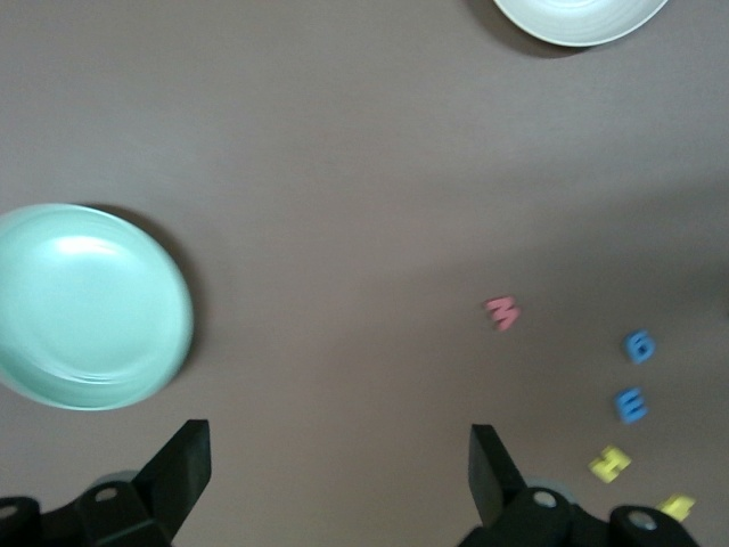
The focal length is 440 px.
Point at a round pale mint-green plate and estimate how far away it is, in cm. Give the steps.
Location: (97, 308)
Endpoints: (96, 210), (96, 409)
Size in pixels = 409 − 210 = 199 px
Actual size ≈ 19.4 cm
Depth = focal length × actual size ÷ size in pixels = 440 × 19.4 ÷ 199 = 42.9 cm
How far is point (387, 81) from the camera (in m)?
0.401
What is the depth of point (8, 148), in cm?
39.1
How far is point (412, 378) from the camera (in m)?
0.469
